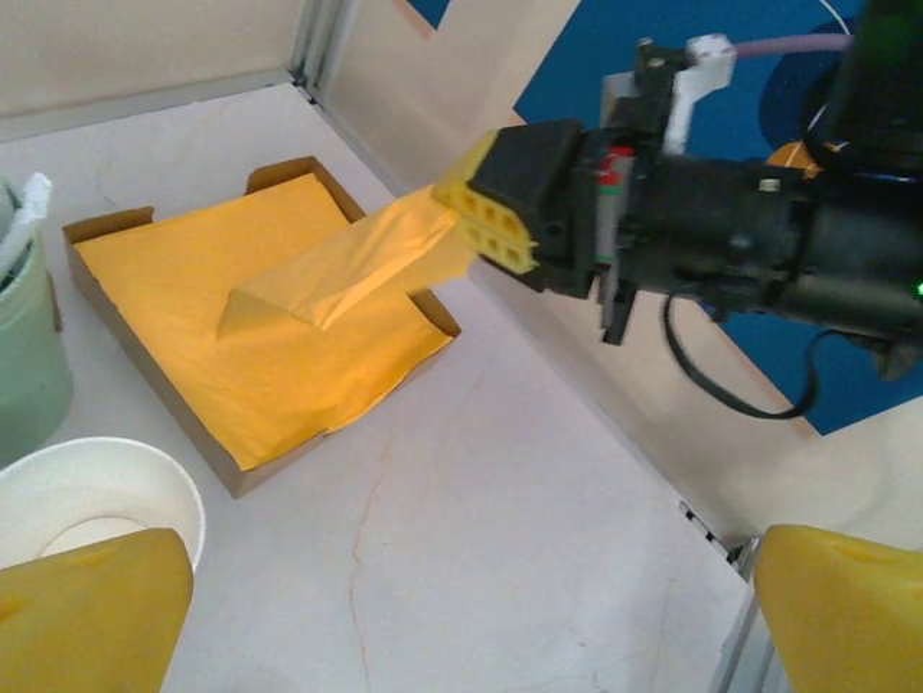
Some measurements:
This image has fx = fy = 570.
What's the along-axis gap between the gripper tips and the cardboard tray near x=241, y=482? 21.3cm along the approach axis.
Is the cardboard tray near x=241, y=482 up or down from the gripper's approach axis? Move the gripper down.
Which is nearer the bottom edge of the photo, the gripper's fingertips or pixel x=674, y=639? Pixel x=674, y=639 is nearer the bottom of the photo than the gripper's fingertips.
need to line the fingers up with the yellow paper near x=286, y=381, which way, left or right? Left for the yellow paper near x=286, y=381.
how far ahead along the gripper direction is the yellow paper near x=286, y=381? About 27.7cm along the axis.
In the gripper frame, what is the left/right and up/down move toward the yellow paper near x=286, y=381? It's 12.7cm to the left and 12.3cm down in the gripper's frame.
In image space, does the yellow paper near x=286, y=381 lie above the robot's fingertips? Yes.
